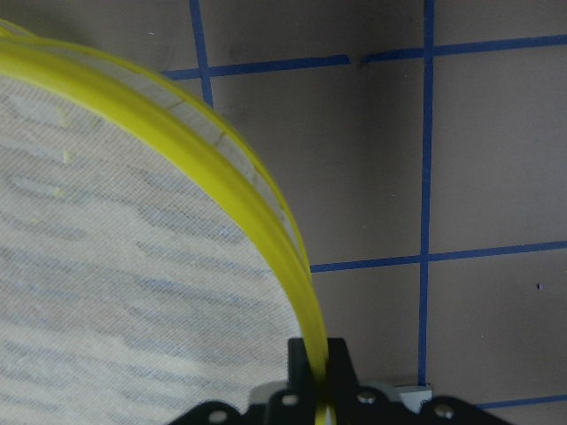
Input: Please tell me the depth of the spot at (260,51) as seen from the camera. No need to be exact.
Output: 423 millimeters.
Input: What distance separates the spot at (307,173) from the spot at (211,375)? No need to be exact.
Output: 317 millimeters.
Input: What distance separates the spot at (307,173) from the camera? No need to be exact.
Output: 466 millimeters.
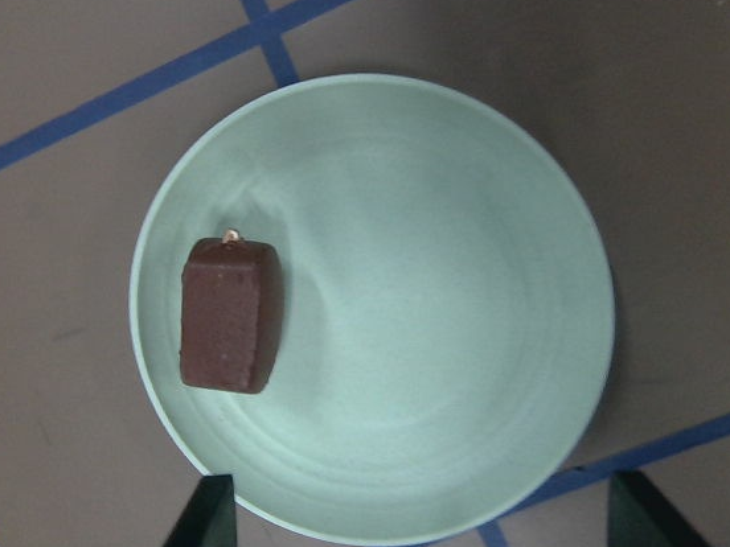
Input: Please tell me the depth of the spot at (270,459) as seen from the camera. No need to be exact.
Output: 283 millimeters.
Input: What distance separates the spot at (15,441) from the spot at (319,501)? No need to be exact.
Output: 155 millimeters.
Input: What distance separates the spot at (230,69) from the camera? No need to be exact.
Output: 265 millimeters.
